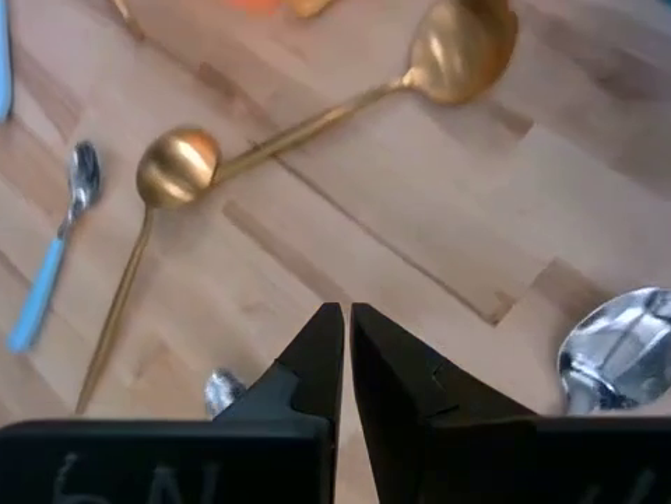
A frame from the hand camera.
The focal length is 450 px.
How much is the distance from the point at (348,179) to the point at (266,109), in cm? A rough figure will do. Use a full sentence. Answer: Measured in 3D, the distance from the point at (348,179) to the point at (266,109) is 6 cm.
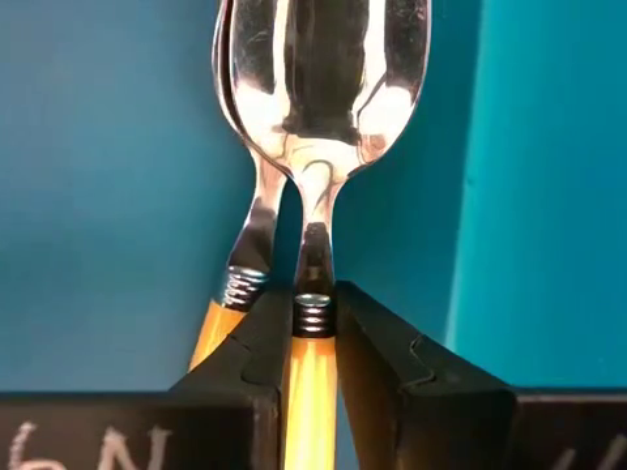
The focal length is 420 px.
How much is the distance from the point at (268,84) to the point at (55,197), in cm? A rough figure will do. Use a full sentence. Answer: Measured in 3D, the distance from the point at (268,84) to the point at (55,197) is 6 cm.
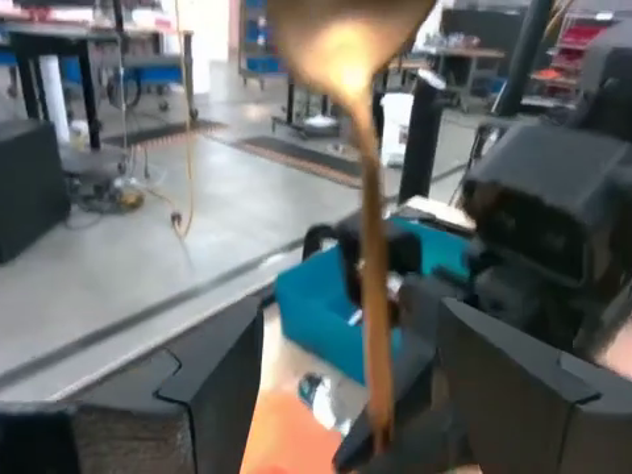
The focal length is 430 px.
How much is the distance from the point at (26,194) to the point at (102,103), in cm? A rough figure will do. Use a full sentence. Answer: Measured in 3D, the distance from the point at (26,194) to the point at (102,103) is 175 cm.
